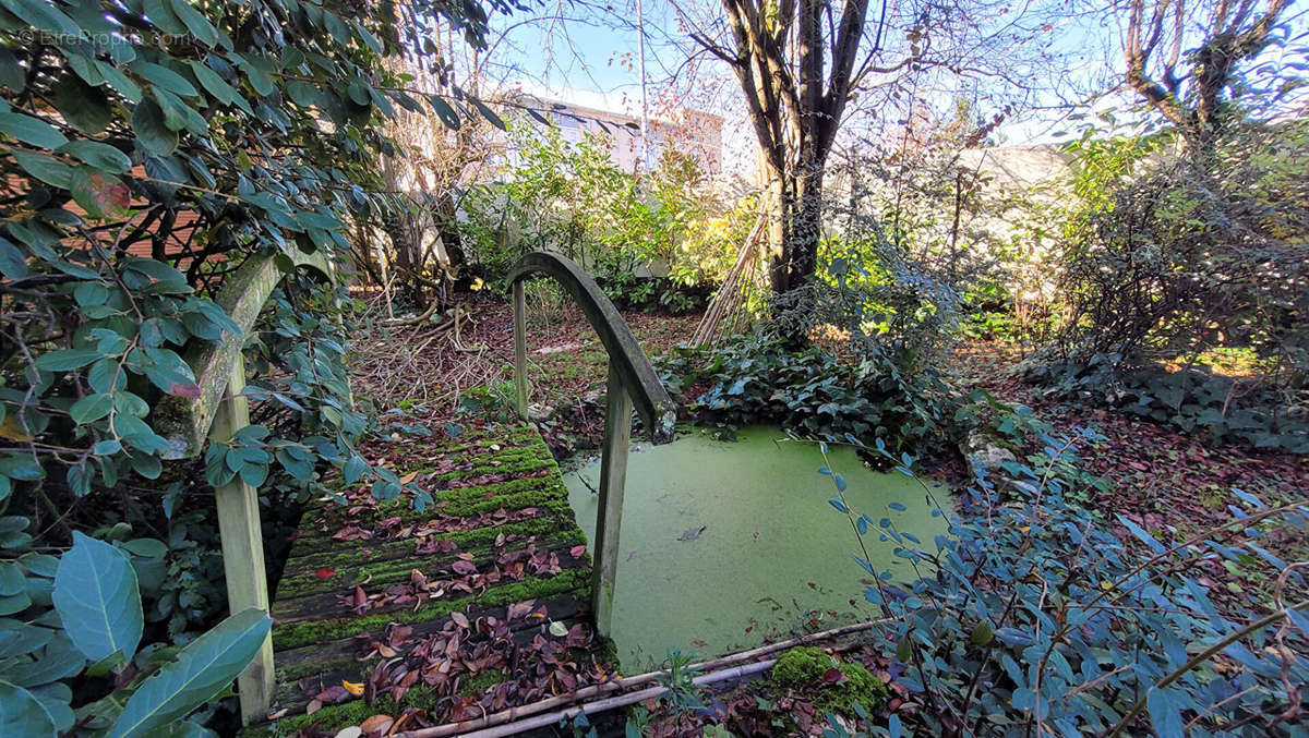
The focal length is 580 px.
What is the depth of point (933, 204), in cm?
331.8
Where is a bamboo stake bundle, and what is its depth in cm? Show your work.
Pixel: (732, 291)
Endpoints: (703, 345), (766, 219)
Size in the image = √((766 − 703)² + (345 − 219)²) = 141 px
Real size ≈ 113.8 cm
Distance = focal length × real size ÷ size in the image = 580 × 113.8 ÷ 141 = 468.1 cm
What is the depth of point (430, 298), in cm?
543.4
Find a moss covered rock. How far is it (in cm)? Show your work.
Pixel: (827, 679)
Endpoints: (773, 665), (885, 698)
Size in the image = √((885 − 773)² + (698 − 665)²) = 117 px
Real size ≈ 31.8 cm
Distance = focal length × real size ÷ size in the image = 580 × 31.8 ÷ 117 = 157.6 cm
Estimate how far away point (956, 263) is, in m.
3.22
